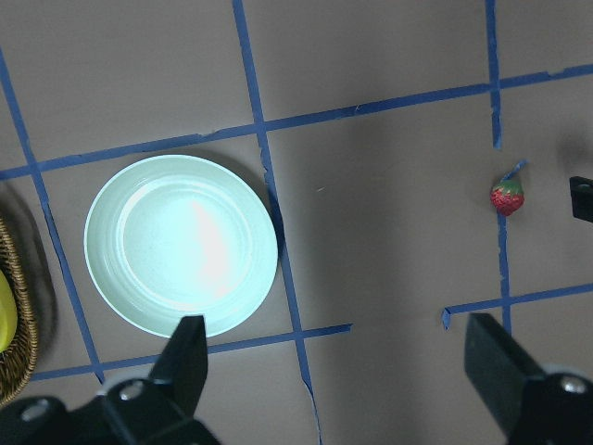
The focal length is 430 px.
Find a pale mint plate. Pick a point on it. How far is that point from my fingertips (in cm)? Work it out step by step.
Where the fingertips would meet: at (335, 325), depth ≈ 15.9 cm
Pale mint plate: at (180, 236), depth ≈ 46.0 cm
Ahead = object depth − fingertip depth = 46.0 − 15.9 = 30.1 cm
Right of the fingertips ≈ -14.3 cm
Down from the fingertips ≈ -2.1 cm
Total distance = √(ahead² + right² + down²) = √(30.1² + (-14.3)² + (-2.1)²) = 33.4 cm
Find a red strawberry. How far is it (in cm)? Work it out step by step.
Position in the image: (507, 198)
Edge pixels: (498, 184), (517, 209)
Apparent size = √((517 − 498)² + (209 − 184)²) = 31 px
True size ≈ 3.1 cm
Distance = focal length × true size / apparent size = 430 × 3.1 / 31 = 43.0 cm
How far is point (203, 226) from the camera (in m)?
0.46
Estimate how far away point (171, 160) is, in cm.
42.7
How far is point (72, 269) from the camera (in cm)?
47.3
